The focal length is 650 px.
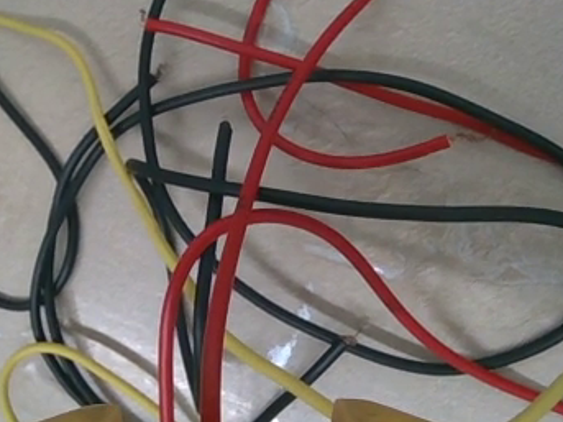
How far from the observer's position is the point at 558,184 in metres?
0.161

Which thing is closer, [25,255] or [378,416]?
[378,416]

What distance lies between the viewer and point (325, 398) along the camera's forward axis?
16.0 cm

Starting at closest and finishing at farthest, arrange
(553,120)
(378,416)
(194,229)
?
(378,416) < (553,120) < (194,229)

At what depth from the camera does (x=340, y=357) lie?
0.175 metres

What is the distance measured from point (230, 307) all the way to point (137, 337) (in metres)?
0.030

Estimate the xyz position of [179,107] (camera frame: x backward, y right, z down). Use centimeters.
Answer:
(-17.3, -2.8, -2.8)

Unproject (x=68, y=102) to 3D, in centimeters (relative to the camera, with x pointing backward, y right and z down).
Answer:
(-18.7, -6.4, -3.2)

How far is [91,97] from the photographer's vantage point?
0.175 metres

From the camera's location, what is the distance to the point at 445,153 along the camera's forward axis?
166 millimetres

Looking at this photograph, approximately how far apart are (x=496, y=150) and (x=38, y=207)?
130 mm

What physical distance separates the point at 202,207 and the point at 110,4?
0.212 ft

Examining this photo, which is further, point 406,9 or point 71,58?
point 71,58

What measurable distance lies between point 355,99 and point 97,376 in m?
0.110

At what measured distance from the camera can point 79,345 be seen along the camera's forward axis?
0.192m

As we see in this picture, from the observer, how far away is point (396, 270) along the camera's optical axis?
0.171 m

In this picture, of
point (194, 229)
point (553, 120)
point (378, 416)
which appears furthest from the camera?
point (194, 229)

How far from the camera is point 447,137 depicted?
0.166 meters

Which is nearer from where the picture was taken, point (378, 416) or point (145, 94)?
point (378, 416)

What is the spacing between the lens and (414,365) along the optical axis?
0.166 meters

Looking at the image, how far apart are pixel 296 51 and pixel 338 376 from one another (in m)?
0.087

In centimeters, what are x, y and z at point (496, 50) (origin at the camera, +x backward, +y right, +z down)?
(-16.2, 5.2, -3.9)
